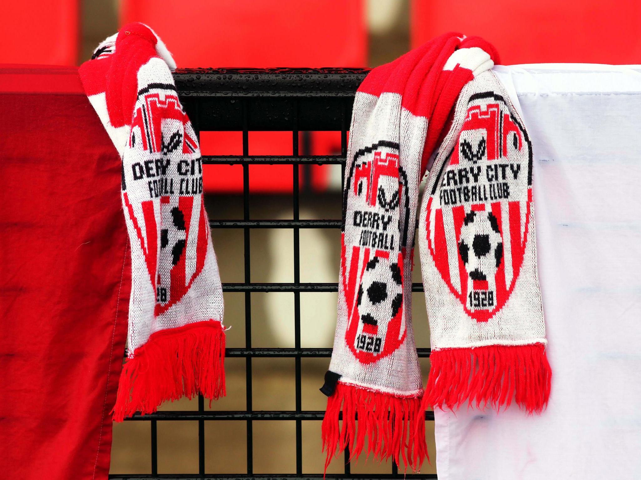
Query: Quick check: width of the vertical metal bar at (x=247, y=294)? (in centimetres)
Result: 0.8cm
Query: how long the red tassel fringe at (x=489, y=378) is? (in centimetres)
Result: 16.5cm
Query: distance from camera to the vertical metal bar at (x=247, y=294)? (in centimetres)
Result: 106.9cm
